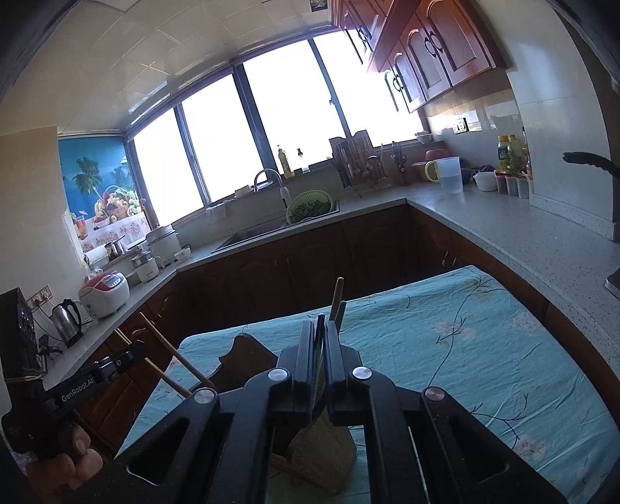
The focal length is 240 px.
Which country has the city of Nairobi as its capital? Nairobi is the capital of Kenya.
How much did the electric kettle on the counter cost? I can't tell the kettle's price from a photo.
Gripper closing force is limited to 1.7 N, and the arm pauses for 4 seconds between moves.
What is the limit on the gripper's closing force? 1.7 N
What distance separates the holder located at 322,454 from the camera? 0.15 meters
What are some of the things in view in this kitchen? Cabinets, windows, a faucet, a kettle, a rice cooker, a pitcher, a tablecloth and a gripper
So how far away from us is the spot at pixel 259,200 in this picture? 1.70 meters
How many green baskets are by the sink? One
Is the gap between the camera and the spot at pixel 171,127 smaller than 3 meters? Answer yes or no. Yes
